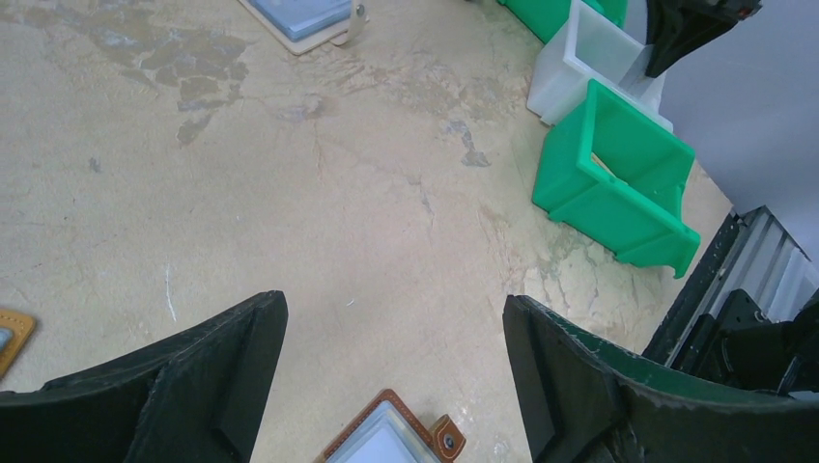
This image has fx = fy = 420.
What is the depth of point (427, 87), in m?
0.422
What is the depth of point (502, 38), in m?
0.513
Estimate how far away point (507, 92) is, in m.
0.473
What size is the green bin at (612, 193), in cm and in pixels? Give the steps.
True span ≈ 16.4 cm
Opposite edges: (548, 135), (680, 214)
Span in the image = √((680 - 548)² + (214 - 135)²) = 154 px
